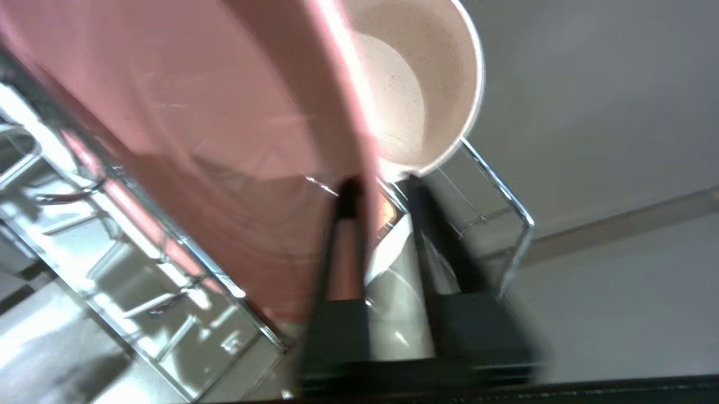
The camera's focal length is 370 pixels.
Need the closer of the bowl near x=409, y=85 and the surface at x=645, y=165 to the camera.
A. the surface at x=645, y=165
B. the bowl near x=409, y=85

B.

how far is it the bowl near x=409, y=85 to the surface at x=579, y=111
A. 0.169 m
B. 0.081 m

A.

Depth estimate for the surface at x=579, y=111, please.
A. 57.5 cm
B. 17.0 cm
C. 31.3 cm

C.

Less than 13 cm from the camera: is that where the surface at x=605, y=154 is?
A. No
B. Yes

A.

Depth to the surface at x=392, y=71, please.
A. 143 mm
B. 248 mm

B.

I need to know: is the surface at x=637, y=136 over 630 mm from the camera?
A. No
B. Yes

A.

